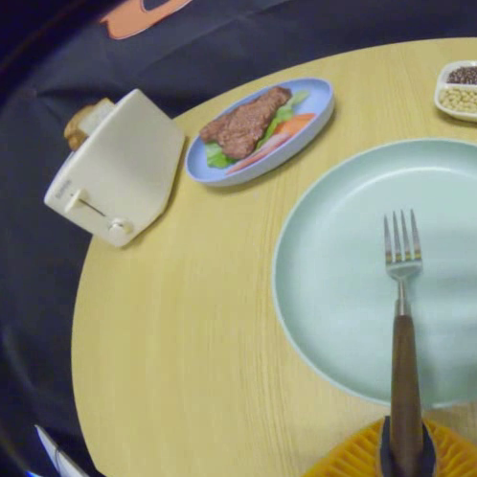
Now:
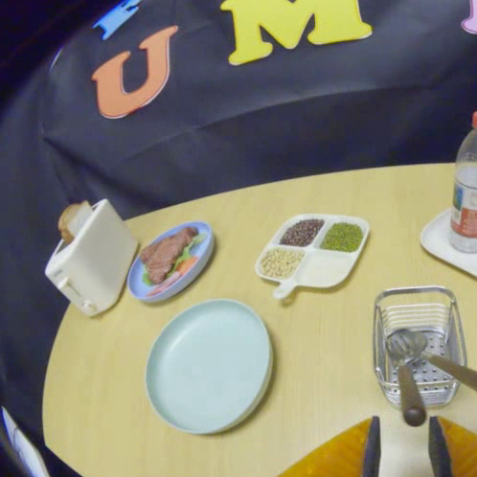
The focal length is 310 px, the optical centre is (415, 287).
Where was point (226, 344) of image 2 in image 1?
[448, 208]
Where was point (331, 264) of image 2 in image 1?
out of view
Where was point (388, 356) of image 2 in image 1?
out of view
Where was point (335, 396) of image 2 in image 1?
out of view
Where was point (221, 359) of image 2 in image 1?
[451, 234]
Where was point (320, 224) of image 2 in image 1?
out of view
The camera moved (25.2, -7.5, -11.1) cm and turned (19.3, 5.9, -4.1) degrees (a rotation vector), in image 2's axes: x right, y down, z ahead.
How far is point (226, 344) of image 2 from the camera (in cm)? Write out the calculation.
In image 1: (448, 208)
Lens distortion: too large to triangulate
Depth ≈ 34.6 cm
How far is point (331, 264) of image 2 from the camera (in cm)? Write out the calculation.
In image 1: out of view, so can't triangulate
Depth ≈ 44.0 cm
